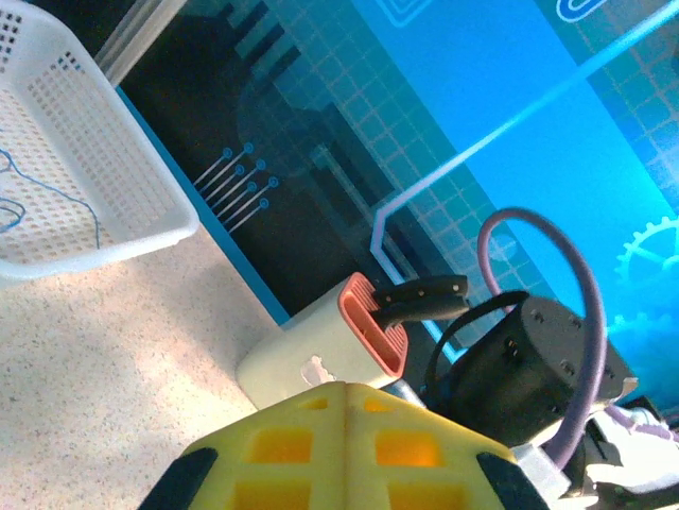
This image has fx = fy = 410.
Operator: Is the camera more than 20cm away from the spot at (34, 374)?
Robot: yep
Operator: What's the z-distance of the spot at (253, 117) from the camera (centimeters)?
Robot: 70.7
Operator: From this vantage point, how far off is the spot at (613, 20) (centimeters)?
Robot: 52.8
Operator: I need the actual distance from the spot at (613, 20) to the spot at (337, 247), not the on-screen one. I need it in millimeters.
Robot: 500
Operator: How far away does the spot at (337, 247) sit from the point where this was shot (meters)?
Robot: 0.727
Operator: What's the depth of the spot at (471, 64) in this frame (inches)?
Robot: 23.2
